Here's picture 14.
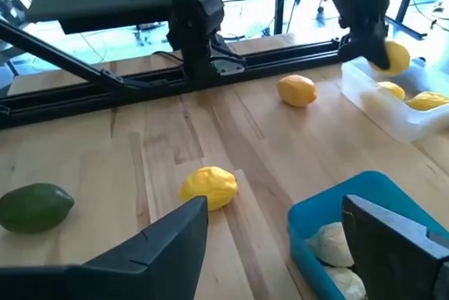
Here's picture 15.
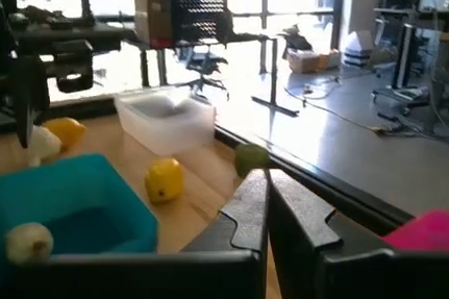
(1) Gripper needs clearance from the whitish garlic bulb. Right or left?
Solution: Right
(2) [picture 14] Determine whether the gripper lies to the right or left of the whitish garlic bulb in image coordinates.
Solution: Left
